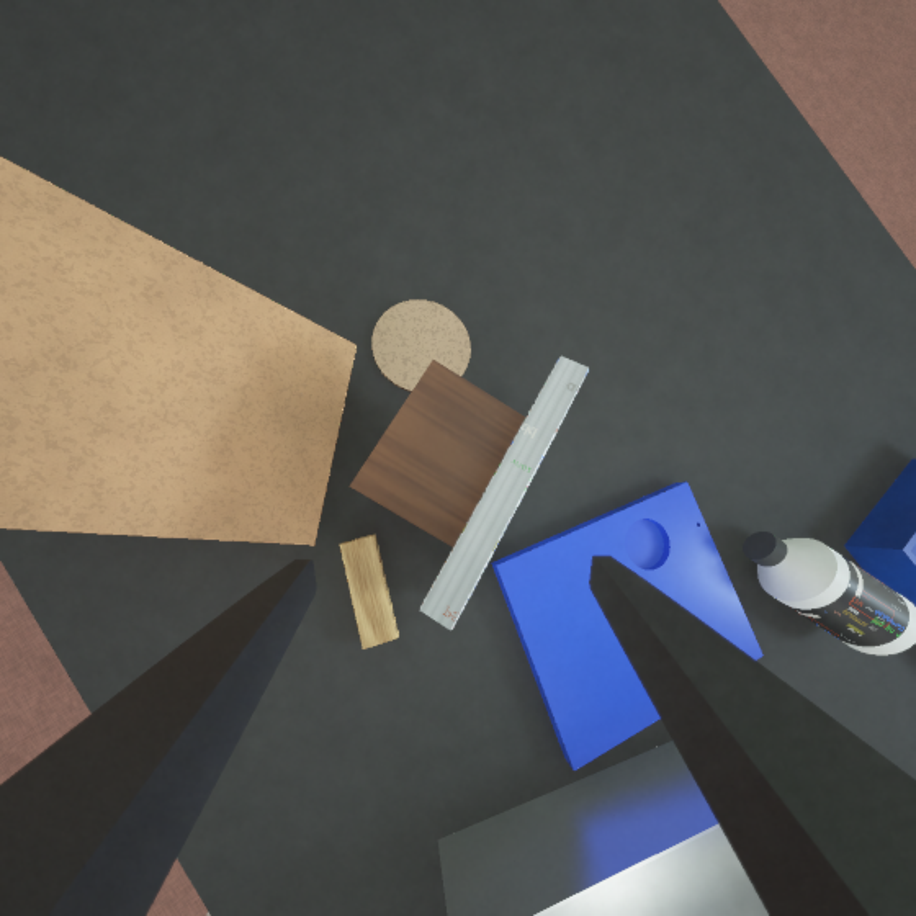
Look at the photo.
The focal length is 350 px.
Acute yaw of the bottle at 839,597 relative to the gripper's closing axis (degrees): 32 degrees
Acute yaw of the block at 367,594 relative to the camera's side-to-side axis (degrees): 75 degrees
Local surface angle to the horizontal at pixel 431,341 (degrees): 0 degrees
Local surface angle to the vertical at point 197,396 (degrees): 52 degrees
